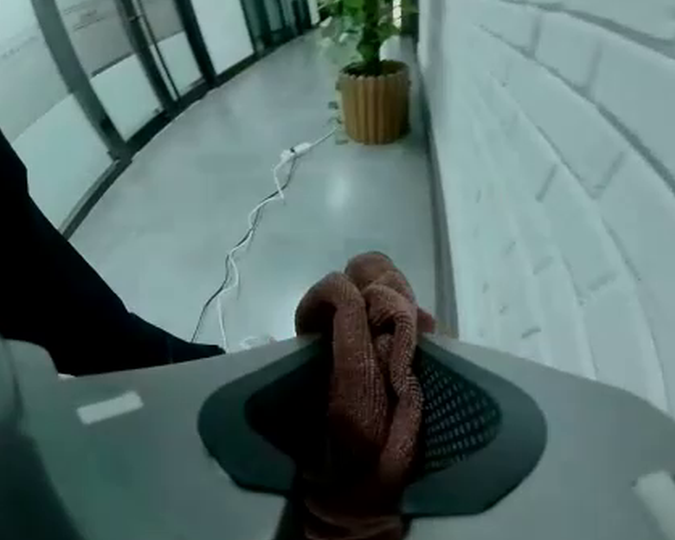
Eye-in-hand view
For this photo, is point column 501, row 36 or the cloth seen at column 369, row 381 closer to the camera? the cloth seen at column 369, row 381
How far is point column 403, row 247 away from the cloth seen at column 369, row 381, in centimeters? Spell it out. seventy-seven centimetres
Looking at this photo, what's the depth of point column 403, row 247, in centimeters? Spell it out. eighty-two centimetres
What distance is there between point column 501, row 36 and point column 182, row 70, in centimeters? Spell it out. three hundred thirty-nine centimetres
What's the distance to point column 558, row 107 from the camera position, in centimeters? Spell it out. thirteen centimetres
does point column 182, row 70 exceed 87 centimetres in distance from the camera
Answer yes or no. yes
